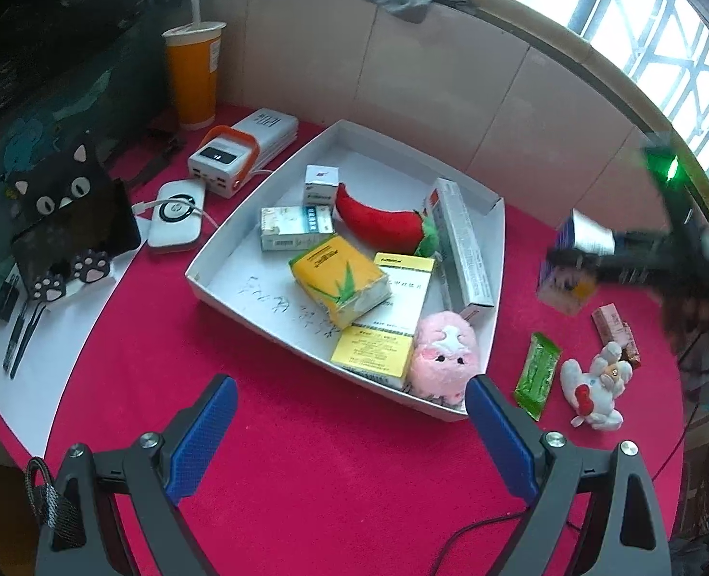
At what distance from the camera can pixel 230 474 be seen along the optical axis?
0.572ft

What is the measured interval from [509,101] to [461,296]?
28.7 cm

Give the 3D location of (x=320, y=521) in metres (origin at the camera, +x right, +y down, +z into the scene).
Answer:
(-0.025, 0.174, 0.169)

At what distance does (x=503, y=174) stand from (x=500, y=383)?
0.32 meters

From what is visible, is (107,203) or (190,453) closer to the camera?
(190,453)

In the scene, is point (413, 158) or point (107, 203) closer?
point (107, 203)

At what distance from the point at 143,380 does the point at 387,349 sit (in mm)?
203

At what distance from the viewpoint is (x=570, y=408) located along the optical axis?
0.26 m

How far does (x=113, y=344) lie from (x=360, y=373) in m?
0.22

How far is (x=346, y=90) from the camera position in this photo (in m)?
0.36

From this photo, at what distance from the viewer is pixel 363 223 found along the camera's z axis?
10.89 inches

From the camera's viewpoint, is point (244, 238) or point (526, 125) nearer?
point (244, 238)

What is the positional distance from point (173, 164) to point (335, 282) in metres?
0.29

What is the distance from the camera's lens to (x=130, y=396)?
181 mm

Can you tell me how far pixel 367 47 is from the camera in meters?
0.30

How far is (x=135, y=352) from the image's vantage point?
20.1 cm

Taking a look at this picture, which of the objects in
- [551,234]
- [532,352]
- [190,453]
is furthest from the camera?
[551,234]

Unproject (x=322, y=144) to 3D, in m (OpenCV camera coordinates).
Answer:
(-0.041, -0.186, 0.347)

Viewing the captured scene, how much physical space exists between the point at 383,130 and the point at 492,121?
0.539ft

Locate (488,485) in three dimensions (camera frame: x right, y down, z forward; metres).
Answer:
(0.122, 0.178, 0.203)

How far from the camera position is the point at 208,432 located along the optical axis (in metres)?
0.08

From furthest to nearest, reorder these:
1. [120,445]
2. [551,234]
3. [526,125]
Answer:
1. [551,234]
2. [526,125]
3. [120,445]

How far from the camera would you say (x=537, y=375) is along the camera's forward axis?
259 millimetres
